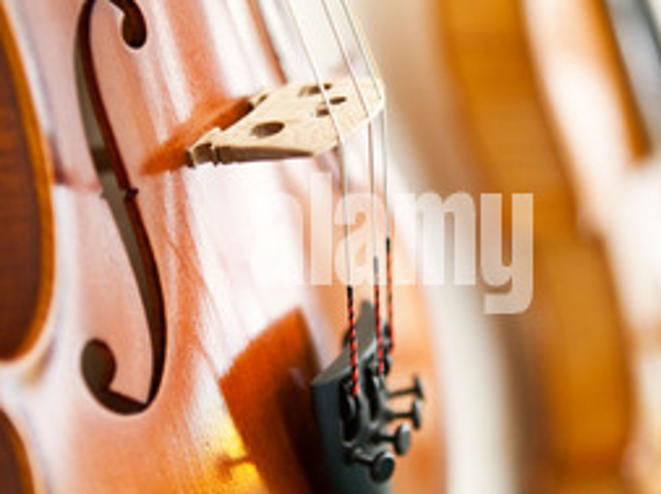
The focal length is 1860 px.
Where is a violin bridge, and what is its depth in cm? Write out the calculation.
Location: (293, 124)
Opposite edges: (189, 155), (382, 95)
Size in the image = sqrt((382 - 189)^2 + (155 - 95)^2) = 202 px
Actual size: about 3.8 cm
Distance from the camera = focal length * actual size / size in the image = 1860 * 3.8 / 202 = 35.0 cm
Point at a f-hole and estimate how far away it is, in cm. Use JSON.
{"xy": [118, 205], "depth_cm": 32.8}
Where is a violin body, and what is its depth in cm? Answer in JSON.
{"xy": [596, 299], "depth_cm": 58.5}
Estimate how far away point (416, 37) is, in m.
0.596
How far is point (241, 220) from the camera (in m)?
0.356
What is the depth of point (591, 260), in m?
0.580
